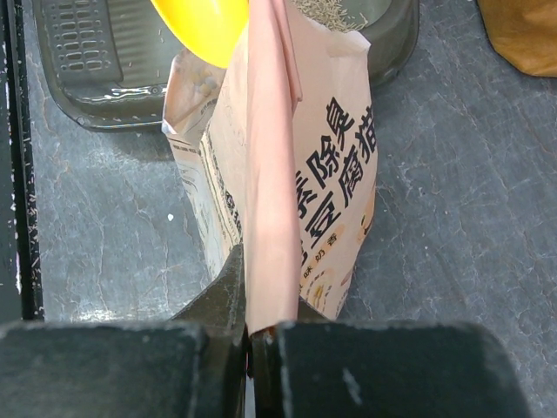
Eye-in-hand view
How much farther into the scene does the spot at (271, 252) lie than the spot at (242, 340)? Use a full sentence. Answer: From the viewpoint, the spot at (271, 252) is farther than the spot at (242, 340) by approximately 2.0 cm.
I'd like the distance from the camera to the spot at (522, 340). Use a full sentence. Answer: The depth at the spot at (522, 340) is 38.6 cm.
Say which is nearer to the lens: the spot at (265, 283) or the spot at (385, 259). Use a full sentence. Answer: Depth-wise, of the spot at (265, 283) and the spot at (385, 259), the nearer is the spot at (265, 283).
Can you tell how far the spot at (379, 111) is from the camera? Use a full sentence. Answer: From where the picture was taken, the spot at (379, 111) is about 40.7 cm away.
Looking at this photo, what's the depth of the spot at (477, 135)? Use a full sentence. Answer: The spot at (477, 135) appears at a camera distance of 40.5 cm.
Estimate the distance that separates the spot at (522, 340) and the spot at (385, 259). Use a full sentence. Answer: A straight line from the spot at (522, 340) to the spot at (385, 259) would be 15.6 cm long.
